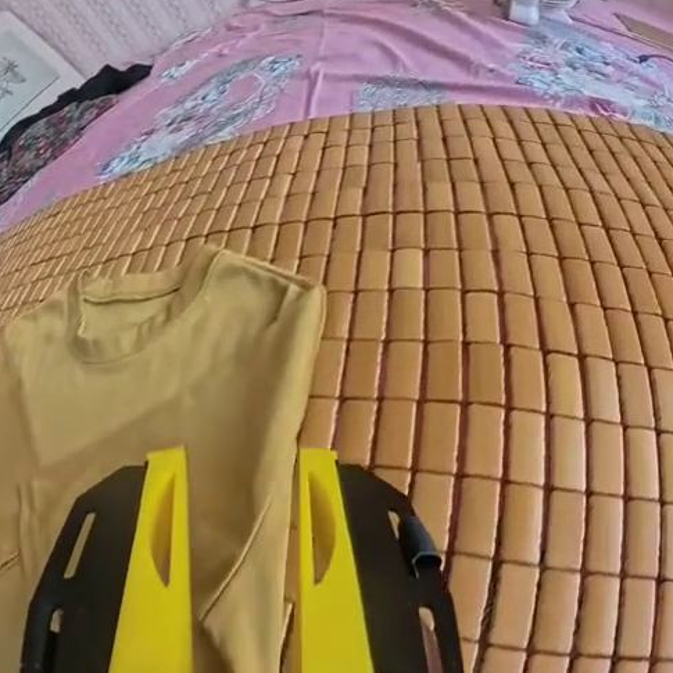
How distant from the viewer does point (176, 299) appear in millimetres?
346

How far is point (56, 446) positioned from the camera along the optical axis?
0.28 m

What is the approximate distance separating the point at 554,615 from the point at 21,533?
41.0cm

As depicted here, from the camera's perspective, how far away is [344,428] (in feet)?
0.78

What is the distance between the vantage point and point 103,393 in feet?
1.00

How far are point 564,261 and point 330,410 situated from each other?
0.21 m

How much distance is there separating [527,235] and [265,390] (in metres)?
0.24

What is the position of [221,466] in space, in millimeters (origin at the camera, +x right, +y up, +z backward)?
(-76, -85, -241)

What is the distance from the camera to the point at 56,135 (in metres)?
0.83

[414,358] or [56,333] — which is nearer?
[414,358]

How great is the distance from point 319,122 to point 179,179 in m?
0.19

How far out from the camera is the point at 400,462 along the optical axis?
0.712ft

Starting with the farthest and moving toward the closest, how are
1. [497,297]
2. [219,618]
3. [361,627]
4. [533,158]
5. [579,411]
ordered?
[533,158]
[497,297]
[579,411]
[219,618]
[361,627]

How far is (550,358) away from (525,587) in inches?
5.40

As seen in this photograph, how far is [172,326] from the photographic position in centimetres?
32.7

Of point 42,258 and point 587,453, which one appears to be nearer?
point 587,453

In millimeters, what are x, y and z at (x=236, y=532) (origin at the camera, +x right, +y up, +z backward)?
(-59, -118, -210)

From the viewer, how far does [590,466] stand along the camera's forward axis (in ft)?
0.64

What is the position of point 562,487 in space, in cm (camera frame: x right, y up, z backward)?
(13.0, -7.3, -19.2)

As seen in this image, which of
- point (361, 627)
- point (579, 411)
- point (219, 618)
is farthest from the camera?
point (579, 411)

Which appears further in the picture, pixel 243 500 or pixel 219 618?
pixel 243 500

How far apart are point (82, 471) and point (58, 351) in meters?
0.16

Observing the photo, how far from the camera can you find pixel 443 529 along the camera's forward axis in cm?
19.0
